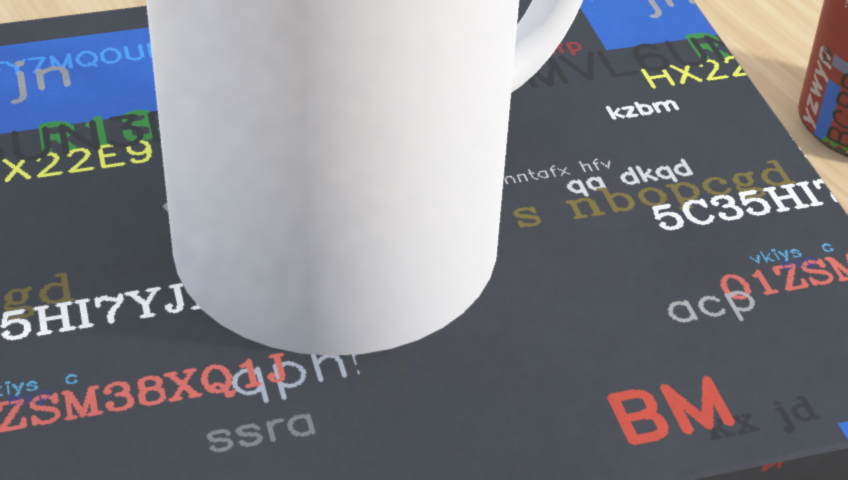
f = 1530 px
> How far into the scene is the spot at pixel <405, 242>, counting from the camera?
about 0.287m
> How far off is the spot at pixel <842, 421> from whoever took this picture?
about 0.295m
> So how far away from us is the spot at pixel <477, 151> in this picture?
about 0.286m
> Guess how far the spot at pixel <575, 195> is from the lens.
about 0.342m
